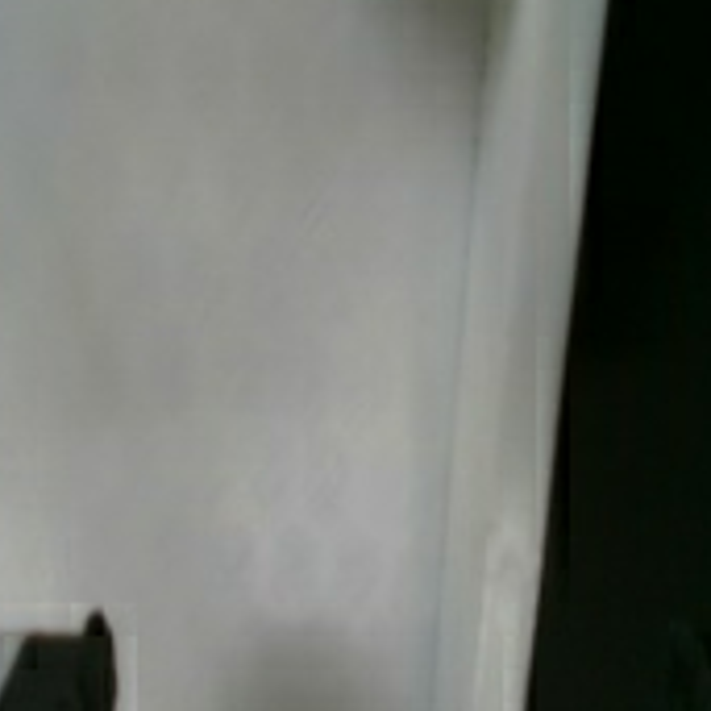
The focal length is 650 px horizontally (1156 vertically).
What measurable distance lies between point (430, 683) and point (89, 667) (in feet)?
0.210

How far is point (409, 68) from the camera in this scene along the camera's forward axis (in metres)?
0.100

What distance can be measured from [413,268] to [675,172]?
0.042 metres

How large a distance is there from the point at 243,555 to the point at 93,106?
49 millimetres

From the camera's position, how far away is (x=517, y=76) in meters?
0.094

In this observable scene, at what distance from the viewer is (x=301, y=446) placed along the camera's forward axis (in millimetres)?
111

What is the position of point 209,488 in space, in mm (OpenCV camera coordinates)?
(-25, 13, 113)

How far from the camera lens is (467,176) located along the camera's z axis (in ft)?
0.338

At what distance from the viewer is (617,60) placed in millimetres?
101

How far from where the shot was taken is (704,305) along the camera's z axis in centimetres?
10.9

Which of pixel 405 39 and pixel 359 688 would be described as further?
pixel 359 688

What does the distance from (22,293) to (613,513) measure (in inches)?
3.98

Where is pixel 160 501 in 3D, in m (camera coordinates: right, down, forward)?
(-0.034, 0.014, 0.113)

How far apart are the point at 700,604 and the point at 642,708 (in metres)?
0.015

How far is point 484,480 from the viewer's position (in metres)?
0.103

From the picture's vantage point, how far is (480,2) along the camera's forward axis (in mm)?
98

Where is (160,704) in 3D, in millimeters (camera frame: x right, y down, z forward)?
(-36, 36, 120)

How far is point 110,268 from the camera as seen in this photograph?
10.5cm

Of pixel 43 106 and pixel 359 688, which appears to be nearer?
pixel 43 106

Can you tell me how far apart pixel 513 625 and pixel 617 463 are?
31 mm
